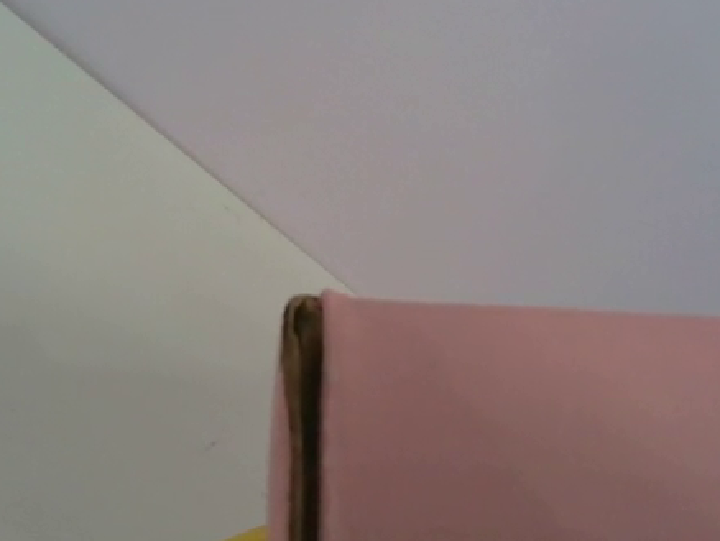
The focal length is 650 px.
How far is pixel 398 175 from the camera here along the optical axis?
0.47 meters

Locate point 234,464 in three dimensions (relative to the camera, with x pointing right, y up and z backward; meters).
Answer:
(-0.063, -0.097, -0.312)

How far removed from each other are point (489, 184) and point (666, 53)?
0.13 m

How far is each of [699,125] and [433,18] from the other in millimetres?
197

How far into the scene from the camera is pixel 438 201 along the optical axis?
48.4cm

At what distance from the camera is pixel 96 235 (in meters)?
0.33

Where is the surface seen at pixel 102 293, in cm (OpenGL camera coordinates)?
(-12.7, -1.1, -30.9)

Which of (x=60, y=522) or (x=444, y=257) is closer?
(x=60, y=522)

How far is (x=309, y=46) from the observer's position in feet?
1.34

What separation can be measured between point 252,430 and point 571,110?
0.960 ft

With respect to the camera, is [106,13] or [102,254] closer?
[102,254]

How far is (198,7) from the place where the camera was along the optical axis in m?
0.39

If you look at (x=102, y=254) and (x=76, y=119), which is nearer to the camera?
(x=102, y=254)

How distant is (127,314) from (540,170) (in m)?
0.30

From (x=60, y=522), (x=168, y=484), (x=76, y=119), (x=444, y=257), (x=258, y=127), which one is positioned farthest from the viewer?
(x=444, y=257)

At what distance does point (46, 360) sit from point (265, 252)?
0.22 metres

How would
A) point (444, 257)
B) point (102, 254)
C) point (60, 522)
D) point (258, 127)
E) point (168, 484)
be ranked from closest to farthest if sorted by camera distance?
point (60, 522) → point (168, 484) → point (102, 254) → point (258, 127) → point (444, 257)

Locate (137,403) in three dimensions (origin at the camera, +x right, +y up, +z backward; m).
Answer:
(-0.102, -0.061, -0.284)

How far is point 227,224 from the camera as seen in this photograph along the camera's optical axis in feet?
1.46

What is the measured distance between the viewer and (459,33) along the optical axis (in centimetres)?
40.9

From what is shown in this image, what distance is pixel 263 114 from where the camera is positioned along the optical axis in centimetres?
43.5

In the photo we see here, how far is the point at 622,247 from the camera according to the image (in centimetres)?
51.6

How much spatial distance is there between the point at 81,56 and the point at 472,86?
9.85 inches
